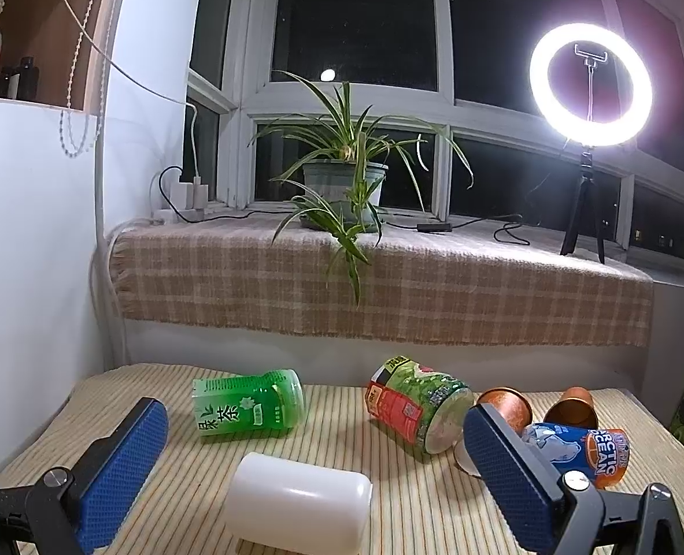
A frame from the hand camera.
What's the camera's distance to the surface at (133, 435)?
76 millimeters.
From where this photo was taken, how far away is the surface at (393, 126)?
1157 millimeters.
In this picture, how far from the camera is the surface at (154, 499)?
237 millimeters.
